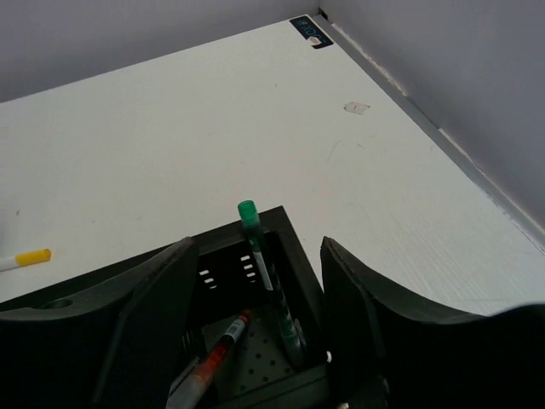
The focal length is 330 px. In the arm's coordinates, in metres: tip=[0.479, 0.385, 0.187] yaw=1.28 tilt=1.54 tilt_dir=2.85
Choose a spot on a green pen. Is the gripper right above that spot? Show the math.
Green pen: pixel (271, 273)
Where the gripper would land: (270, 311)
Error right in the image ~ 0.003 m
Error up in the image ~ 0.011 m
Image right, in the arm's axes = (cos(yaw), sin(yaw)) = (cos(1.28), sin(1.28)) = (0.287, 0.958)
Image up, in the arm's axes = (-sin(yaw), cos(yaw)) = (-0.958, 0.287)
Move = error right * image right + error up * image up = 0.003 * (0.287, 0.958) + 0.011 * (-0.958, 0.287) = (-0.010, 0.006) m
New position = tip + move = (0.479, 0.385) + (-0.010, 0.006) = (0.469, 0.391) m
Distance to move = sqrt((-0.010)**2 + 0.006**2) = 0.012 m
Lined up (within 0.02 m)? 0.012 < 0.02, so yes
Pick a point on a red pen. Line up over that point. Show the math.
Red pen: pixel (214, 360)
Where the gripper would land: (270, 311)
Error right in the image ~ -0.029 m
Error up in the image ~ -0.034 m
Image right, in the arm's axes = (cos(yaw), sin(yaw)) = (cos(1.28), sin(1.28)) = (0.287, 0.958)
Image up, in the arm's axes = (-sin(yaw), cos(yaw)) = (-0.958, 0.287)
Move = error right * image right + error up * image up = -0.029 * (0.287, 0.958) + (-0.034) * (-0.958, 0.287) = (0.024, -0.038) m
New position = tip + move = (0.479, 0.385) + (0.024, -0.038) = (0.503, 0.347) m
Distance to move = sqrt(0.024**2 + (-0.038)**2) = 0.045 m
Lined up before moving (within 0.02 m)? 0.045 >= 0.02, so no
